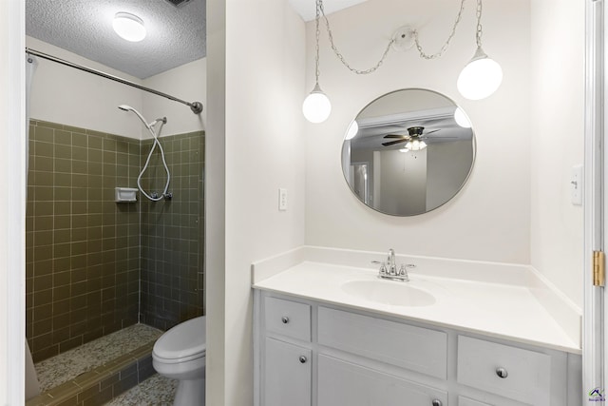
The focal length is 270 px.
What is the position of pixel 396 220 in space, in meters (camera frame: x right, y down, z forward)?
(0.55, 0.10, 1.58)

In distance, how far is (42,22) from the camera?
1.74m

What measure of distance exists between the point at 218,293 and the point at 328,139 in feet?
3.75

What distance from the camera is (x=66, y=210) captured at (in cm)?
206

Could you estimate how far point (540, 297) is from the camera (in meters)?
1.13

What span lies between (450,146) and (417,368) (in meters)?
1.10

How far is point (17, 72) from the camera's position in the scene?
44 centimetres

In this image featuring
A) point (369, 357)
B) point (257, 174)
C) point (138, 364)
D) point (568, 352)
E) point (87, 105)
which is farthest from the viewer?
point (87, 105)

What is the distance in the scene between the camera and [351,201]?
1.70 meters

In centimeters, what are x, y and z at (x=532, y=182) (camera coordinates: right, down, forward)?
(110, -10, 128)

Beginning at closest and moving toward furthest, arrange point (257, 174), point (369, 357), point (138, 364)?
1. point (369, 357)
2. point (257, 174)
3. point (138, 364)

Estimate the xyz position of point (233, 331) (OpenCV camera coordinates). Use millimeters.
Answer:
(-323, 585, 1215)

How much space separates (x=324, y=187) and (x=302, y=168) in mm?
196

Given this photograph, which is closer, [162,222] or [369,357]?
[369,357]

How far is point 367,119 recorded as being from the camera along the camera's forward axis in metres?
1.64

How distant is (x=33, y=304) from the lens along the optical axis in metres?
1.90

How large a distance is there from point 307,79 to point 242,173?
96cm

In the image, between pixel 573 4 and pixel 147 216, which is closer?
pixel 573 4

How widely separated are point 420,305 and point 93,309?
2547 millimetres

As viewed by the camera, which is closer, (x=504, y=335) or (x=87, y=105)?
(x=504, y=335)

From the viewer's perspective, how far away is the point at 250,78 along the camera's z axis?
4.29ft

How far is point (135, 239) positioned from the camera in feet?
8.27

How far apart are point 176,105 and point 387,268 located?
7.10ft
